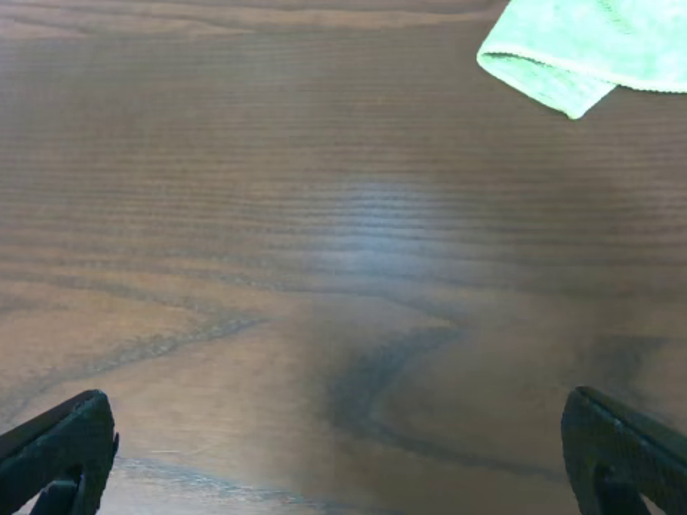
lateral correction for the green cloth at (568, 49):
right
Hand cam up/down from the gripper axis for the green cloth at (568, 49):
up
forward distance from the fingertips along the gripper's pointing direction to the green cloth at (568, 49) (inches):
7.6
